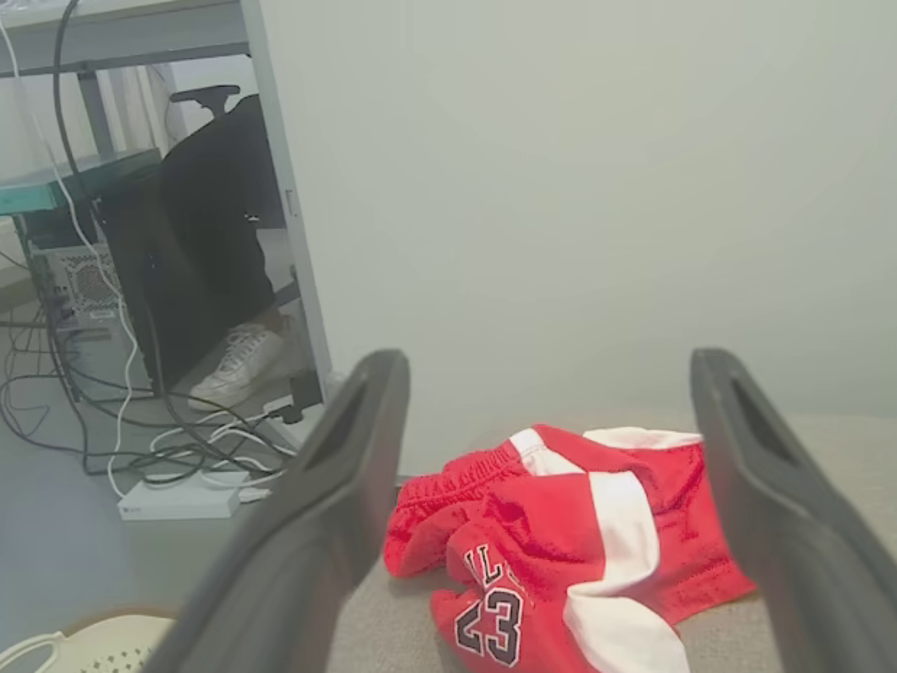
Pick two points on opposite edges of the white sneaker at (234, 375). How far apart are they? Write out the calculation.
Physical span ≈ 22.5 cm
Edge pixels: (210, 412), (267, 327)
Apparent span = √((267 - 210)² + (412 - 327)²) = 102 px
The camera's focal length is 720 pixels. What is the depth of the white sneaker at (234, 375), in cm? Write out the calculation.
Depth = focal length × physical span / apparent span = 720 × 22.5 / 102 = 158.8 cm
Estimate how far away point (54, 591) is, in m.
1.083
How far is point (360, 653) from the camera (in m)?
0.376
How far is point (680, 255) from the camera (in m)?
0.820
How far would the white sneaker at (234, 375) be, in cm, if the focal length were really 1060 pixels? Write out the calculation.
Depth = focal length × physical span / apparent span = 1060 × 22.5 / 102 = 233.8 cm
